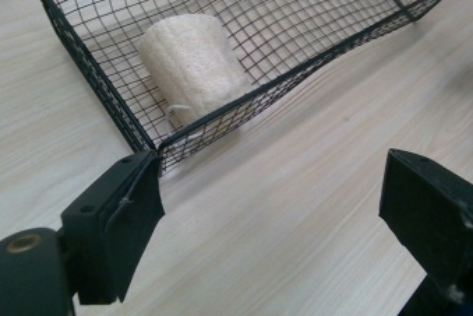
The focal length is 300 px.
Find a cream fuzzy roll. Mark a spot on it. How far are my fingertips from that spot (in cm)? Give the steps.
Where the fingertips would meet: at (267, 168), depth ≈ 11.4 cm
Cream fuzzy roll: at (190, 62), depth ≈ 20.0 cm
Ahead = object depth - fingertip depth = 20.0 - 11.4 = 8.6 cm
Right of the fingertips ≈ -4.3 cm
Down from the fingertips ≈ -6.4 cm
Total distance = √(ahead² + right² + down²) = √(8.6² + (-4.3)² + (-6.4)²) = 11.6 cm
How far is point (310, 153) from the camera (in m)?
0.276
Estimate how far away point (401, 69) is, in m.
0.342
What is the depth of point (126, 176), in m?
0.078
